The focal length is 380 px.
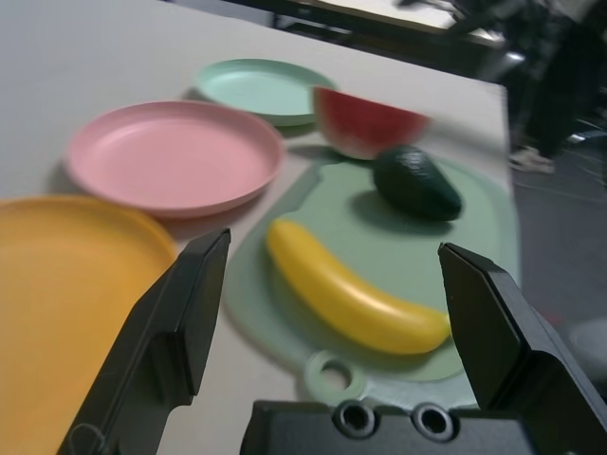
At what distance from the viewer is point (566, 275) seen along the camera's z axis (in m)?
1.46

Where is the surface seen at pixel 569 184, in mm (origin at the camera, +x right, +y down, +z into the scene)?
(1447, -247, 2017)

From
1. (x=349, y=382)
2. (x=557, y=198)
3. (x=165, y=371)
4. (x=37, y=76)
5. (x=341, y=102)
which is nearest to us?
(x=165, y=371)

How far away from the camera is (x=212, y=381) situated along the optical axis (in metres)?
0.21

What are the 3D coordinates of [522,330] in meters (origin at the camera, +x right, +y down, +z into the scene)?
(0.048, 0.022, 0.081)

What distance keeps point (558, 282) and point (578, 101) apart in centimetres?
91.2

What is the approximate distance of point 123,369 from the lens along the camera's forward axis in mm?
69

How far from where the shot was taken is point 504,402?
8.7cm

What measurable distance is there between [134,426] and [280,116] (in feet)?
1.29

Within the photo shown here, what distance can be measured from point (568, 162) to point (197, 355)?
8.845ft

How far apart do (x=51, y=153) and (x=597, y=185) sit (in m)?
2.50

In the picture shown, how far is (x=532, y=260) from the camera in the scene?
151.3 centimetres

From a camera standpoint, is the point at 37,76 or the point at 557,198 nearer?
the point at 37,76

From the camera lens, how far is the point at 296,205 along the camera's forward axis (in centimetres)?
34.7

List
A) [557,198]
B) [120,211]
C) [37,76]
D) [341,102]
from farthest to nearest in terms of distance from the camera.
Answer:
[557,198]
[37,76]
[341,102]
[120,211]

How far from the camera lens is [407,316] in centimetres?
22.6

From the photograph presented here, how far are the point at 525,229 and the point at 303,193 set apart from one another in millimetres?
1646

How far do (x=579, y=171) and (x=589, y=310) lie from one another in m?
1.17

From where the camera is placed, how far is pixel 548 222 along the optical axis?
67.98 inches

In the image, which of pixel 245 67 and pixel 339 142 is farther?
pixel 245 67

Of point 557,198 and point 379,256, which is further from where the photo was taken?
point 557,198

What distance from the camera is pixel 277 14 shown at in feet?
4.70

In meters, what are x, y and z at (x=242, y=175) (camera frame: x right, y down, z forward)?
(-0.059, -0.052, 0.362)
